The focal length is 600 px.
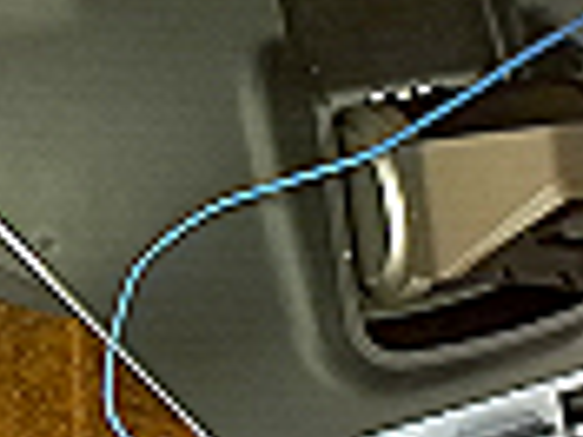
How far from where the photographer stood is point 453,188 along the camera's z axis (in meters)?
0.298

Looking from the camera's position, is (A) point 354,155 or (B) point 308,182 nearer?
(A) point 354,155

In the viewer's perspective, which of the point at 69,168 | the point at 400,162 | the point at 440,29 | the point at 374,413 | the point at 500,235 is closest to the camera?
the point at 500,235

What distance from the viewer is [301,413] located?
39.0 centimetres

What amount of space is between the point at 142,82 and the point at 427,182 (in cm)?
18.9

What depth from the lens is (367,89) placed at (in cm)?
44.2

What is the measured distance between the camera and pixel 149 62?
0.378m

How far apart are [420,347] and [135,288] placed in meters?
0.187

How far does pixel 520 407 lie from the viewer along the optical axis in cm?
44.2

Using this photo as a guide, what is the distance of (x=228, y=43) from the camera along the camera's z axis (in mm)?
392

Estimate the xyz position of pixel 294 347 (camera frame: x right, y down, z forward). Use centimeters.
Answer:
(0.2, 8.3, 38.7)

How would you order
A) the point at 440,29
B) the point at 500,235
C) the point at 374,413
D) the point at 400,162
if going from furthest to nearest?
the point at 440,29 > the point at 374,413 > the point at 400,162 > the point at 500,235

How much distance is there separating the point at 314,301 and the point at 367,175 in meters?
0.092

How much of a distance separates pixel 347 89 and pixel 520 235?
0.635 feet

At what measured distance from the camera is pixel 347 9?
449 millimetres

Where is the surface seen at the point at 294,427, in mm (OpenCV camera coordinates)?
(2, 135, 389)

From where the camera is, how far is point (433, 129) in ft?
1.138

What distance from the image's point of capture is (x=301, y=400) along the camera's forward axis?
39.0cm

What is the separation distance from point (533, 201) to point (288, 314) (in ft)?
0.575

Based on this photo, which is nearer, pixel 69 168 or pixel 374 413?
pixel 69 168

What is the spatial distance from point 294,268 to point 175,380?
4.02 inches

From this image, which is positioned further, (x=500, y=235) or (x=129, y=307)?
(x=129, y=307)

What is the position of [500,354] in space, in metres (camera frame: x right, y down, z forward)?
(0.147, 0.096, 0.438)
